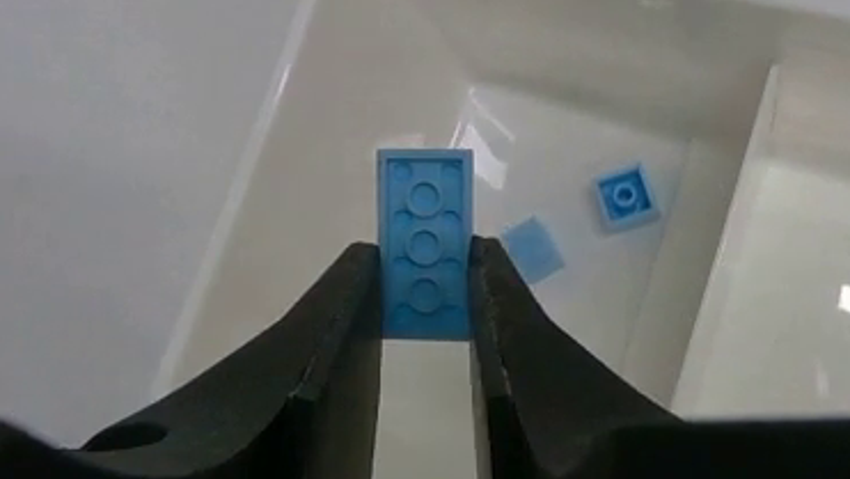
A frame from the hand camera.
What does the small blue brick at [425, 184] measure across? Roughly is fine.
14 millimetres

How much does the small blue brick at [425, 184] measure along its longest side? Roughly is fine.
30 millimetres

